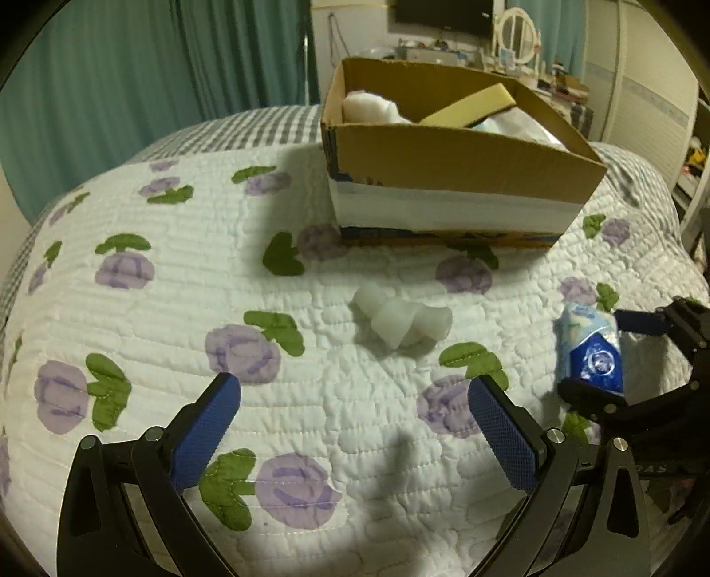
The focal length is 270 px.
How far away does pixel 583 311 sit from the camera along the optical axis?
158 millimetres

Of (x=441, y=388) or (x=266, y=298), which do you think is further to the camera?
(x=266, y=298)

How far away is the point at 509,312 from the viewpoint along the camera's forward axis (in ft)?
0.631

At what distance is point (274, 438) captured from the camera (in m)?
0.136

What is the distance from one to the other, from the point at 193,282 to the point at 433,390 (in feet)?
0.596

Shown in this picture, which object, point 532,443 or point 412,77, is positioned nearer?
point 532,443

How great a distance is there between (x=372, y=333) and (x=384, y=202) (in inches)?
3.53

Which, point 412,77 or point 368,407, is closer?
point 368,407

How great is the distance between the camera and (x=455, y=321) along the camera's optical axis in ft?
0.622

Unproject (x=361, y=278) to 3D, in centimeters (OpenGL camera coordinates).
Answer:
(0.6, 1.6, -21.1)

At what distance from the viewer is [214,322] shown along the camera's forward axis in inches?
6.52

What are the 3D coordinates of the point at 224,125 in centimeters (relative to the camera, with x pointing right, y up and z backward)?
(-21.4, 28.8, -35.3)

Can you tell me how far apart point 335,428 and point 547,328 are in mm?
175

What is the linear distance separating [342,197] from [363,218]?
2.3 centimetres

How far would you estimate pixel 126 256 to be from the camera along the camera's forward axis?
0.515ft

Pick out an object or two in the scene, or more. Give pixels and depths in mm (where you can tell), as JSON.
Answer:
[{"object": "pack", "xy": [593, 346]}, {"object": "yellow sponge", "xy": [470, 104], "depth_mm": 204}, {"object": "cardboard box", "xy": [448, 155], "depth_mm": 140}, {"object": "mirror", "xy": [517, 31]}, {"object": "white quilt", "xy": [221, 289], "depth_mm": 186}]

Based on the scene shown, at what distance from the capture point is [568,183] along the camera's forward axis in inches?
5.75

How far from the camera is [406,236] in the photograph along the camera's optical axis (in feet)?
0.696
